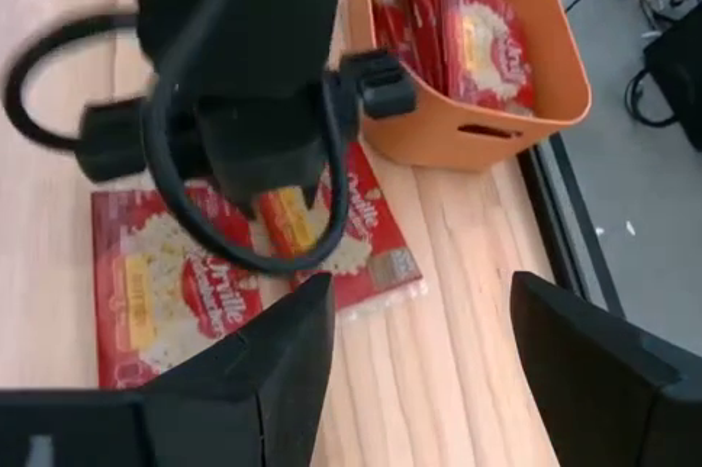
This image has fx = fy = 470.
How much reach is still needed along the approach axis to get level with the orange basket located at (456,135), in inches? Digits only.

11.3

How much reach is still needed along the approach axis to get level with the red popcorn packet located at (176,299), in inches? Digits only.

7.1

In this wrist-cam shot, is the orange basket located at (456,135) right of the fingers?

Yes.

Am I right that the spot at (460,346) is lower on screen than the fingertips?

Yes.

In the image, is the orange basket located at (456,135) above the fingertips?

Yes.

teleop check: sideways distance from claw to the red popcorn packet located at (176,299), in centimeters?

15.2 left

